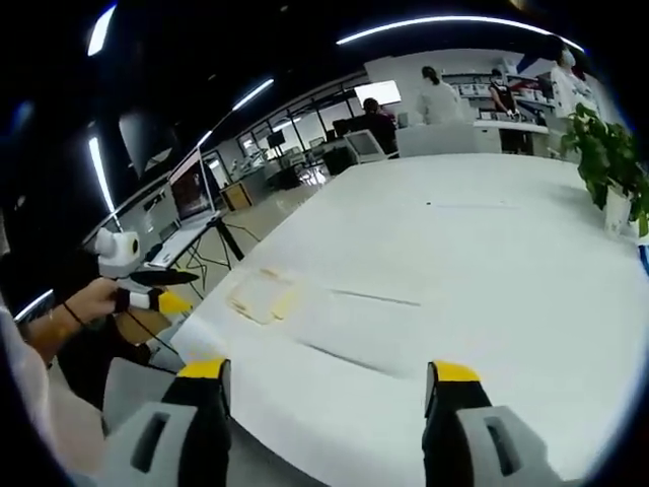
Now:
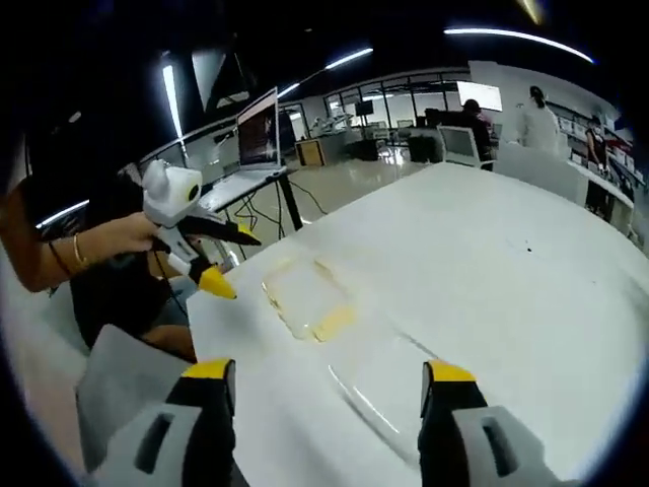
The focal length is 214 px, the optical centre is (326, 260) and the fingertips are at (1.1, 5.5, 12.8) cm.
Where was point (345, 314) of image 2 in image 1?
[296, 296]
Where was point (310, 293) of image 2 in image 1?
[264, 293]
